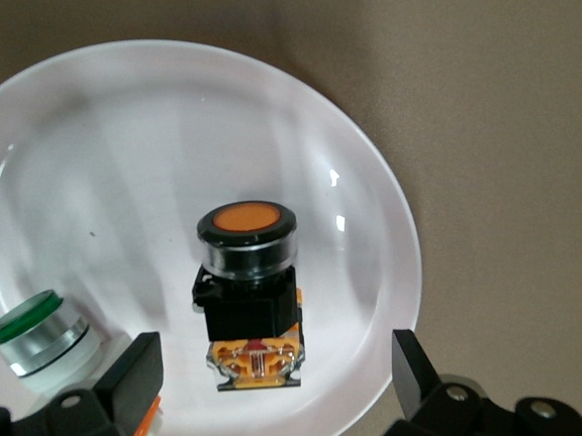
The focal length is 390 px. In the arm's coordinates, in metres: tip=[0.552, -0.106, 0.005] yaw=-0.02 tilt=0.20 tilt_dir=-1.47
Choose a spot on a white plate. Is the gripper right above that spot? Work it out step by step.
White plate: pixel (114, 142)
Going straight down, the gripper lands at: (276, 337)
Gap right in the image ≈ -0.056 m
Gap up in the image ≈ 0.083 m
Image right, in the arm's axes = (cos(yaw), sin(yaw)) = (cos(-0.02), sin(-0.02)) = (1.000, -0.020)
Image up, in the arm's axes = (-sin(yaw), cos(yaw)) = (0.020, 1.000)
Move = gap right × image right + gap up × image up = -0.056 × (1.000, -0.020) + 0.083 × (0.020, 1.000) = (-0.054, 0.084) m
Target = tip + move = (0.552, -0.106) + (-0.054, 0.084) = (0.498, -0.022) m
Distance to move = √((-0.054)² + 0.084²) = 0.100 m
Lined up (within 0.02 m)? 0.100 ≥ 0.02, so no
